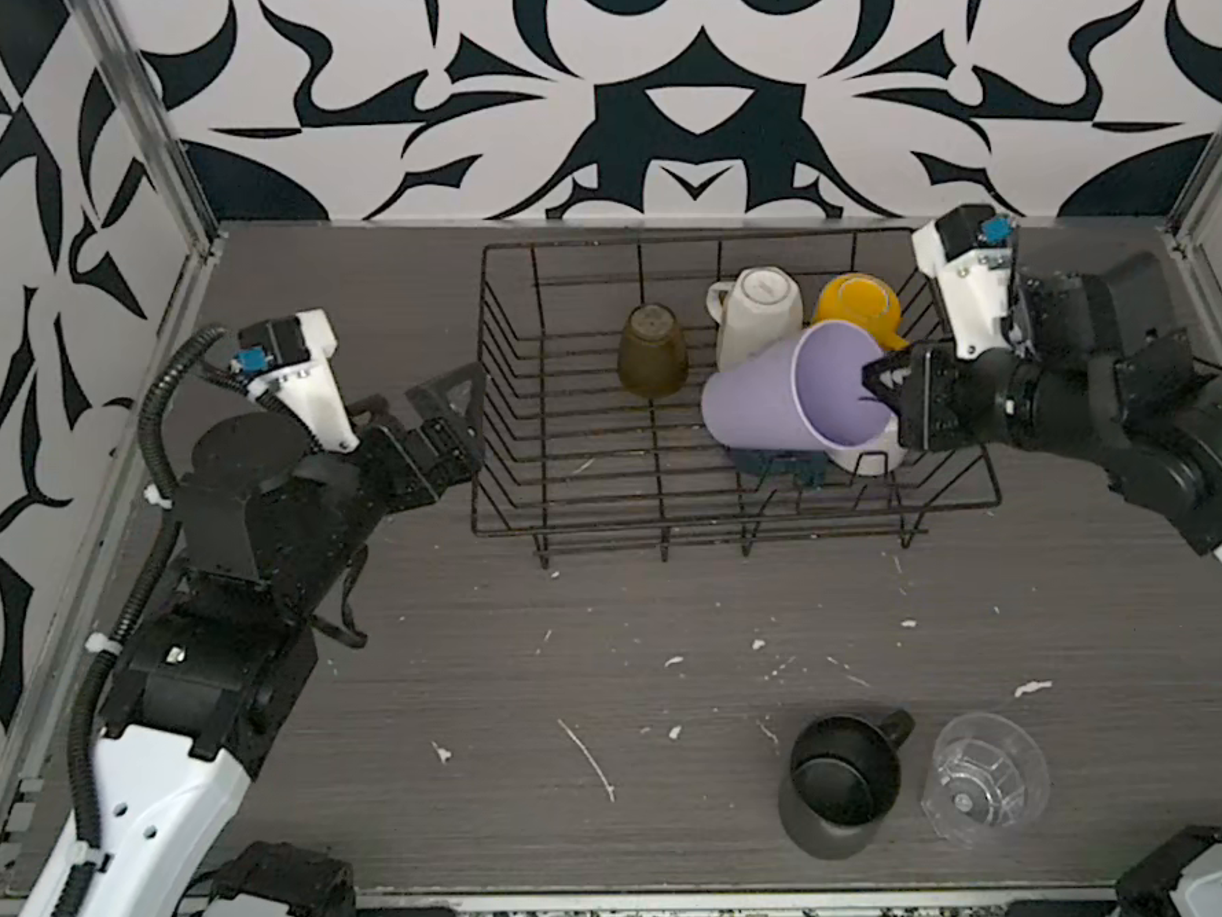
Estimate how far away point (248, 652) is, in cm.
52.2
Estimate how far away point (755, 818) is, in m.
0.823
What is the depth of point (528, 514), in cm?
97.3
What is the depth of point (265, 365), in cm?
62.1
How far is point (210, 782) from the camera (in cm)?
48.3
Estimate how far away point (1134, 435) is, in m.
0.507
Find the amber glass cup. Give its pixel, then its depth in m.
(653, 354), 1.019 m
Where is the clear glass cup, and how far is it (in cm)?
(989, 780), 83.2 cm
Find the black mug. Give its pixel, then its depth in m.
(843, 773), 0.833 m
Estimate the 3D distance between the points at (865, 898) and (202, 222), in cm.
101.1
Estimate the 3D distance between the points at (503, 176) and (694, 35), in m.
0.287
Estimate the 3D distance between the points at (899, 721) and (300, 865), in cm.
43.6
